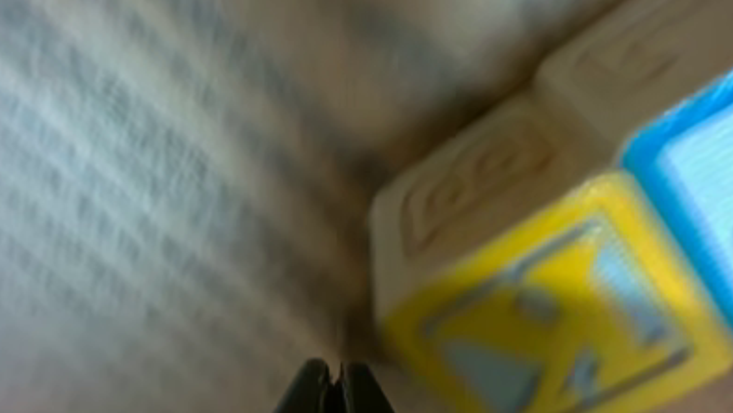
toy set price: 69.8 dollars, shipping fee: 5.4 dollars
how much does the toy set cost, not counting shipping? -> 69.8 dollars
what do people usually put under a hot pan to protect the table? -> a trivet or pot holder
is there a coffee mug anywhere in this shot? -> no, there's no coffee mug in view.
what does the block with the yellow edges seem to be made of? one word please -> wood
Checking: how far is point (170, 363) from my camera right now? -> approx. 4.3 inches
What's the camera depth reading for the yellow-framed wooden cube at (559, 333)? -> approx. 2.7 inches
Along the viewing direction, how far away is point (395, 358)? -> approx. 4.2 inches
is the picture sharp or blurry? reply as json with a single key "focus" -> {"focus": "blurry"}
